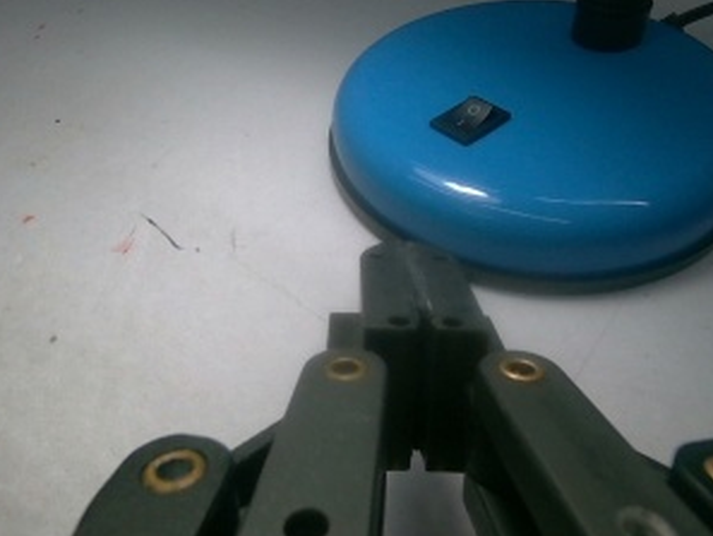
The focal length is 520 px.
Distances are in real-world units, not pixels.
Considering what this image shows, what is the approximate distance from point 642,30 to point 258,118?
14.8 cm

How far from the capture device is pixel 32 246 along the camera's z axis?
0.18m

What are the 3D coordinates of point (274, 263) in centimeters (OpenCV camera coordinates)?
(-2.6, -0.1, 16.4)

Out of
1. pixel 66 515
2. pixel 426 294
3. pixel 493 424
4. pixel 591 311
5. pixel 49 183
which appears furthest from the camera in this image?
pixel 49 183

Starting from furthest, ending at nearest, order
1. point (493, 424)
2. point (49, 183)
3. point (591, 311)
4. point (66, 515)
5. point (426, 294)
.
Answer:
point (49, 183), point (591, 311), point (66, 515), point (426, 294), point (493, 424)

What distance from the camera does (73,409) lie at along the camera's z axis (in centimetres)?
13.5

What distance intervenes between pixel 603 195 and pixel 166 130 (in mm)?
169

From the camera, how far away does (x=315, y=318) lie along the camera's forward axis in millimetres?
149

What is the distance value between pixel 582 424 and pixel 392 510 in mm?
66

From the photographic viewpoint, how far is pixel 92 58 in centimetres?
26.4

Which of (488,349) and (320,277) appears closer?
(488,349)

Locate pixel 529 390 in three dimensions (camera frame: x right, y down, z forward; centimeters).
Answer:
(2.2, 1.6, 6.7)

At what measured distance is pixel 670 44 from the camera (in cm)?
18.3

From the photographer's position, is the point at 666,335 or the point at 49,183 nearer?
the point at 666,335

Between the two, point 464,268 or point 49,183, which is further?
point 49,183

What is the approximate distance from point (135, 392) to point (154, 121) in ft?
0.43

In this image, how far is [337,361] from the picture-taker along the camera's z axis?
7.4 centimetres

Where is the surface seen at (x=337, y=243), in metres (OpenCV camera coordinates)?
(-0.006, -0.008, 0.168)

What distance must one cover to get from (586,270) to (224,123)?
153 millimetres

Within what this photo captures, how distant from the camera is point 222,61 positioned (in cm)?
25.4

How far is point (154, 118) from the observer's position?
224 millimetres

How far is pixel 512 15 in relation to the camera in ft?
0.67

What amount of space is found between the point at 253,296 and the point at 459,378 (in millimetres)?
90
